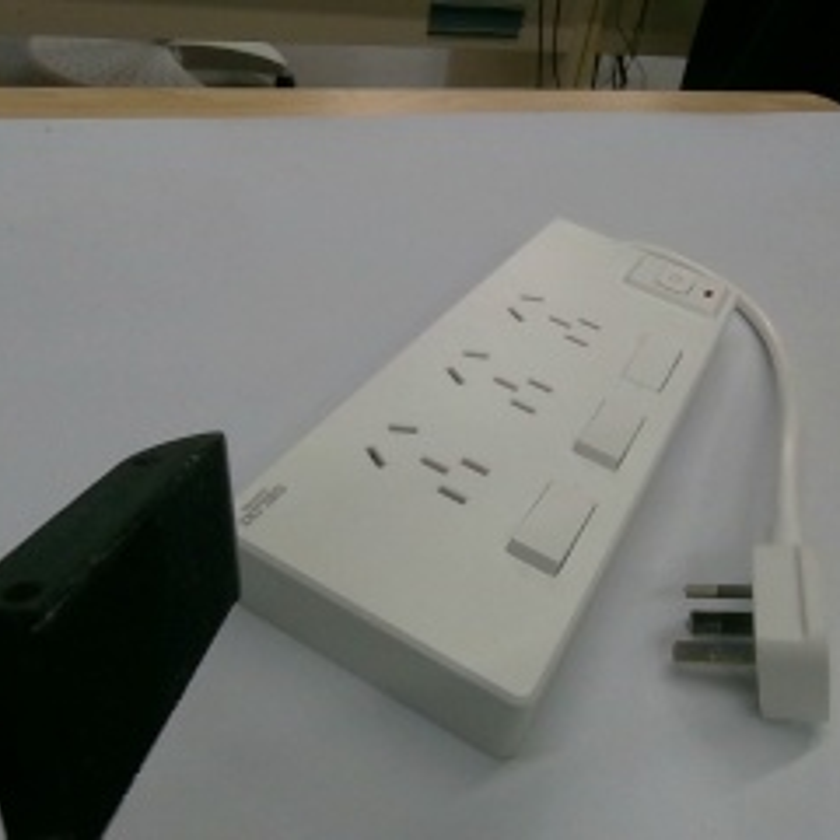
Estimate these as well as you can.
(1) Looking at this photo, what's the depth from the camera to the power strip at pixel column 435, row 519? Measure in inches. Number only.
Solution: 7.5
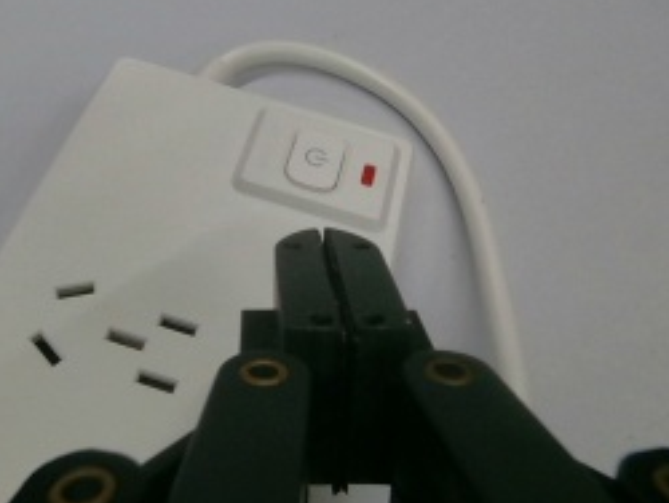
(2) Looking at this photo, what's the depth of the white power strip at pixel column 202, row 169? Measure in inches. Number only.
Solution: 5.6
